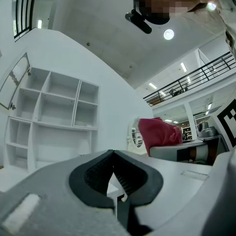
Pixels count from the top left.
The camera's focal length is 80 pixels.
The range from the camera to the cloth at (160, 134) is 6.1 inches.
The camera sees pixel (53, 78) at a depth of 29.1 inches.
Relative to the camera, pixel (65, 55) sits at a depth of 39.4 inches.
